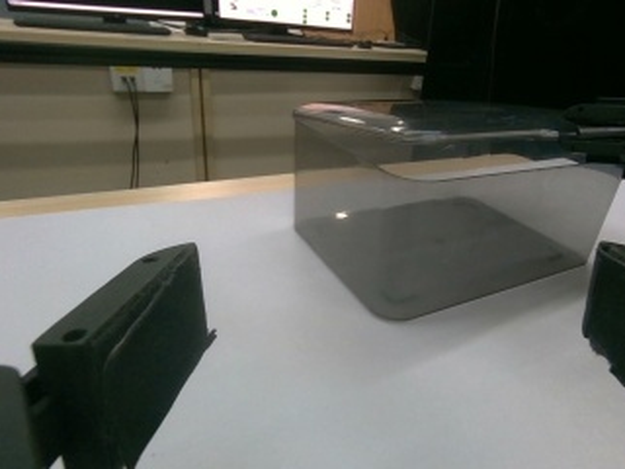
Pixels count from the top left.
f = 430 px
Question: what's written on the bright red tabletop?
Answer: the tabletop is white, not red, and there's no writing visible on it.

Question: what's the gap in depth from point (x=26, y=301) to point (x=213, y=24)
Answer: The gap is 1375 mm.

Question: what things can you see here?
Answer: a see-through smoky grey plastic box on a white table, black gripper fingers, two screens on a ledge, and a wall outlet with cables.

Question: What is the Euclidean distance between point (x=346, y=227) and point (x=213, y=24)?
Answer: The distance is about 1629 mm.

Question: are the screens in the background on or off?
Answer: switched on

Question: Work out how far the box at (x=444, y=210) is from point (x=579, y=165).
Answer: It's about 115 mm.

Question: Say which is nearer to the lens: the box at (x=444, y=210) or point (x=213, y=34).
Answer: The box at (x=444, y=210), by the look of it.

